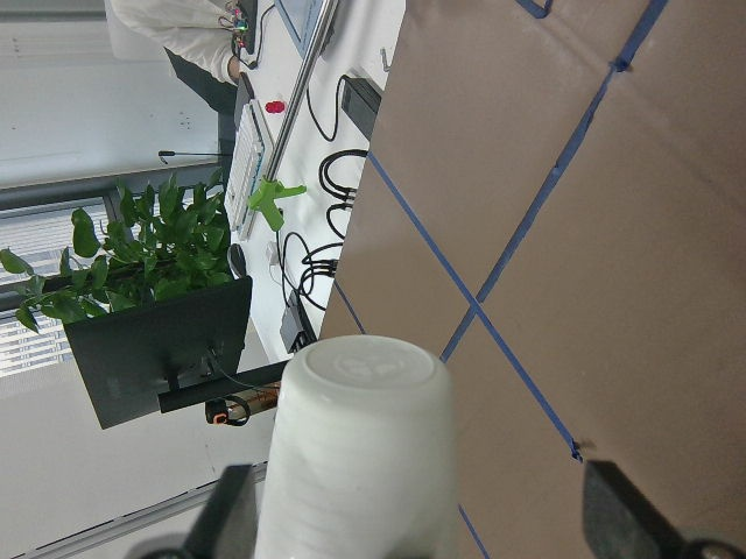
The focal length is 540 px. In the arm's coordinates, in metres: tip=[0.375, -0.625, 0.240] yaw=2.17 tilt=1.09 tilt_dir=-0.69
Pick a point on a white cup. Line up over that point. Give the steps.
White cup: pixel (361, 482)
Where the gripper would land: (415, 474)
Error right in the picture: about -0.008 m
Error up in the picture: about -0.002 m
Picture right, in the arm's axes = (cos(yaw), sin(yaw)) = (cos(2.17), sin(2.17)) = (-0.564, 0.826)
Picture up, in the arm's axes = (-sin(yaw), cos(yaw)) = (-0.826, -0.564)
Move = error right * picture right + error up * picture up = -0.008 * (-0.564, 0.826) + (-0.002) * (-0.826, -0.564) = (0.006, -0.005) m
New position = tip + move = (0.375, -0.625) + (0.006, -0.005) = (0.381, -0.630) m
Distance to move = sqrt(0.006^2 + (-0.005)^2) = 0.008 m
Already lined up (within 0.02 m)? 0.008 < 0.02, so yes
